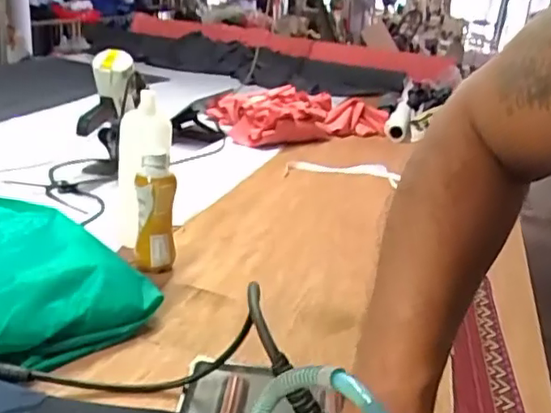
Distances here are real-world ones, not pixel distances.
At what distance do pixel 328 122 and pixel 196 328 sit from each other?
1061mm

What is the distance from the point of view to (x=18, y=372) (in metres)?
0.622

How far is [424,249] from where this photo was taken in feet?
1.238

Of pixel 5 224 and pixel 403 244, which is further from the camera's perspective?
pixel 5 224

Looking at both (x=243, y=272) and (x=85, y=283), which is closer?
(x=85, y=283)

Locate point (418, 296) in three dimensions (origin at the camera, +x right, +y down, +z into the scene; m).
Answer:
(0.088, 0.056, 0.368)

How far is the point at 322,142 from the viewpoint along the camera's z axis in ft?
5.597

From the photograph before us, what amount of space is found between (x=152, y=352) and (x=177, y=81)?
1761mm

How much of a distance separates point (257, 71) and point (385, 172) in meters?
1.063

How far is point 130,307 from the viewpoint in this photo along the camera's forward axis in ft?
2.422

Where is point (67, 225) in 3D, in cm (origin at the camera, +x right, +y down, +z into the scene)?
(-29.7, 2.7, 86.1)

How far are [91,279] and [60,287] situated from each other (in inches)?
1.59

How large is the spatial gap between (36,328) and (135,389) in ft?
0.423

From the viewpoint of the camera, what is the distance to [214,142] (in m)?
1.546

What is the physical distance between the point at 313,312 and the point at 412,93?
145.4 centimetres

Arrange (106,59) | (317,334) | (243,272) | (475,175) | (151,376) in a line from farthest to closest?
(106,59) > (243,272) > (317,334) > (151,376) > (475,175)

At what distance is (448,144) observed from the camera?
0.397m

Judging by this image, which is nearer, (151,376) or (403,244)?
(403,244)

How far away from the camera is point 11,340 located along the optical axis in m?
0.641

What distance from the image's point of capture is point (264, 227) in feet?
3.574

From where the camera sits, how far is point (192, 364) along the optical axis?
70.1 cm

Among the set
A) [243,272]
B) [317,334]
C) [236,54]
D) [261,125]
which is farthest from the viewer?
[236,54]

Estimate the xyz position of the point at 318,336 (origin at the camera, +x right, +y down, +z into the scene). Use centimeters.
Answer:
(5.6, 16.9, 77.7)
